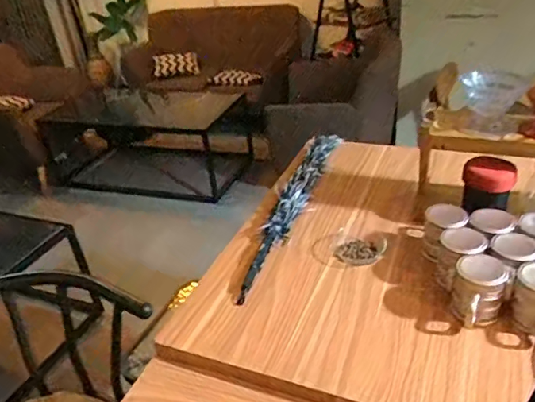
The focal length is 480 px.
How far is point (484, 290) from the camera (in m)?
0.715
